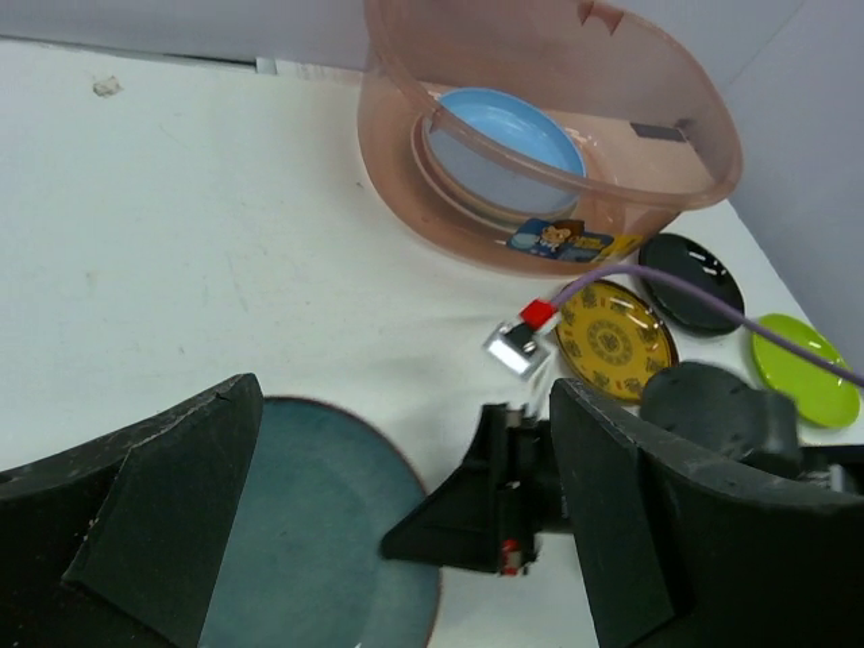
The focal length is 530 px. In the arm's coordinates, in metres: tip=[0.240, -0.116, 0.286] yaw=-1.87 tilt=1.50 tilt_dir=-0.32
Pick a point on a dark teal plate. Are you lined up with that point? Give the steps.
Dark teal plate: pixel (304, 581)
Spot straight below the gripper: (283, 561)
Offset right in the picture ≈ 0.016 m
Offset up in the picture ≈ -0.011 m
Picture right, in the arm's axes = (cos(yaw), sin(yaw)) = (cos(-1.87), sin(-1.87)) = (-0.295, -0.956)
Picture up, in the arm's axes = (-sin(yaw), cos(yaw)) = (0.956, -0.295)
Move = offset right × picture right + offset up × picture up = 0.016 × (-0.295, -0.956) + (-0.011) × (0.956, -0.295) = (-0.015, -0.012) m
Goal = tip + move = (0.240, -0.116) + (-0.015, -0.012) = (0.225, -0.128) m
Distance to move = √((-0.015)² + (-0.012)²) = 0.019 m
Lined up (within 0.02 m)? 0.019 < 0.02, so yes
